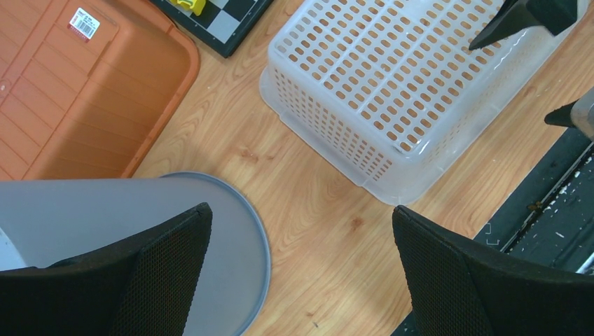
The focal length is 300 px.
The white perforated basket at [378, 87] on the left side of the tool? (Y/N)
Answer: N
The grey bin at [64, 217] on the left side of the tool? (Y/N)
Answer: Y
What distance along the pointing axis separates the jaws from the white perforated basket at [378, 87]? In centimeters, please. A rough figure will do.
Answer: 17 cm
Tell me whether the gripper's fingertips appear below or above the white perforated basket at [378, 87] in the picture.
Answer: below
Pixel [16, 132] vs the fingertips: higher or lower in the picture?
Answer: higher
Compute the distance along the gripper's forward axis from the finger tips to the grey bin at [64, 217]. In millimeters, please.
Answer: 12 mm
